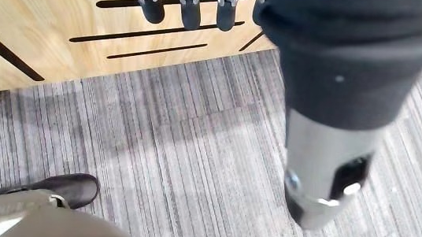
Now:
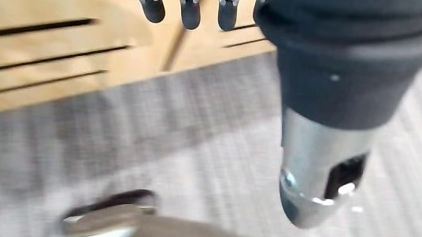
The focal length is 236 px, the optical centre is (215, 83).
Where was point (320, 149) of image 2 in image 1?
on the gripper
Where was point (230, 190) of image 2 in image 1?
[277, 165]
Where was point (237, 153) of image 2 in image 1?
[282, 133]
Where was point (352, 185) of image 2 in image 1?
on the gripper
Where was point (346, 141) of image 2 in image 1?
on the gripper
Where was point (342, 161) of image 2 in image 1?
on the gripper
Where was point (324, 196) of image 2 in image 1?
on the gripper
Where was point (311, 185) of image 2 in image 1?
on the gripper
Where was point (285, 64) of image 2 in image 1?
on the gripper
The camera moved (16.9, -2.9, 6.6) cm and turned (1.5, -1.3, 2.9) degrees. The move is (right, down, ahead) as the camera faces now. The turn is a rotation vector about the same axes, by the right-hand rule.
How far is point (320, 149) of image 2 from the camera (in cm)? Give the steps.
In image 1: it moves with the camera, so can't triangulate
Depth ~ 7.4 cm
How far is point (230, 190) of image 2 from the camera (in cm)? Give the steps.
In image 1: (277, 165)
Lens distortion: small
With the camera's turn undone = (277, 165) rotated by (-1.5, 1.3, -2.9) degrees = (288, 169)
Parallax in x = 288 - 230 = 58 px
Pixels from centre = 288 - 215 = 73 px
Depth = (focal length * move right - pixels from centre * move ahead) / parallax = (236 * 16.9 - 73 * 6.6) / 58 = (3988.4 - 481.8) / 58 = 3506.6 / 58 = 60.5 cm
